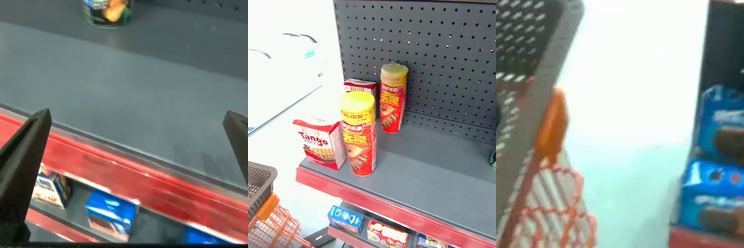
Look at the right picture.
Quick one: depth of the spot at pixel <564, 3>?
Roughly 389 millimeters.
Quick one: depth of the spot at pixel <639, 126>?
Roughly 1482 millimeters.
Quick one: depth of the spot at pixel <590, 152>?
Roughly 1416 millimeters.
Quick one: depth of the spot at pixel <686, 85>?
Roughly 1595 millimeters.
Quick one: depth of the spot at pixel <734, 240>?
Roughly 598 millimeters.
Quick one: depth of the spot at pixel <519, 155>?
Roughly 268 millimeters.
